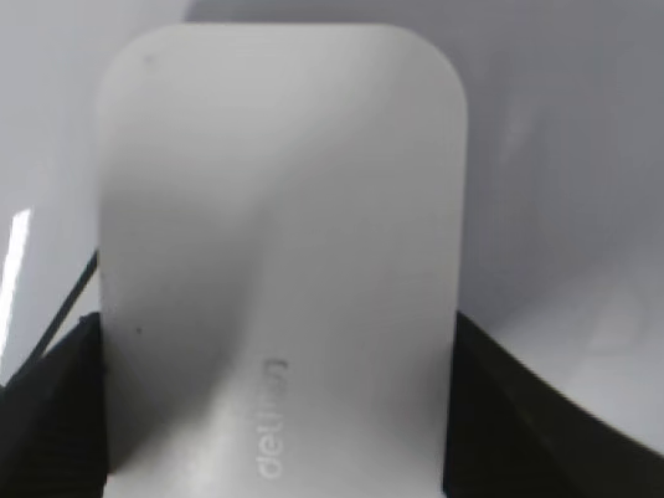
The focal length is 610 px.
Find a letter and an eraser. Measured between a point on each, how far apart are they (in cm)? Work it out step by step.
Letter: pixel (271, 440), depth ≈ 10.4 cm
Eraser: pixel (282, 258), depth ≈ 9.8 cm
Offset in the image plane ≈ 3.1 cm
Depth offset = 10.4 - 9.8 = 0.6 cm
Total distance = sqrt(offset in the image plane^2 + depth offset^2) = sqrt(3.1^2 + 0.6^2) = 3.2 cm
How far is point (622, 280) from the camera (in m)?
0.108
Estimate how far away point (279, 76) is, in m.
0.094
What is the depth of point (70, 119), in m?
0.129
